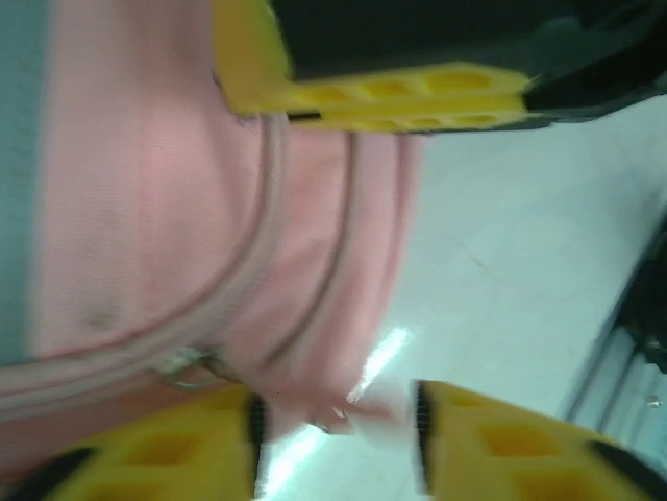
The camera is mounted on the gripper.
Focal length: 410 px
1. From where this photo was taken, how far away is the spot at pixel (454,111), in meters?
Approx. 0.071 meters.
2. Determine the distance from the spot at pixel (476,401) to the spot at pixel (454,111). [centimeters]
Approx. 5.4 centimeters.
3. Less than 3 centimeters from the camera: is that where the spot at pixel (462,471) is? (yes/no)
No.
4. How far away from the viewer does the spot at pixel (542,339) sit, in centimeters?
Approx. 29.6 centimeters.
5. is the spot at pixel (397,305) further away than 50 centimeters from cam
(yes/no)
No.
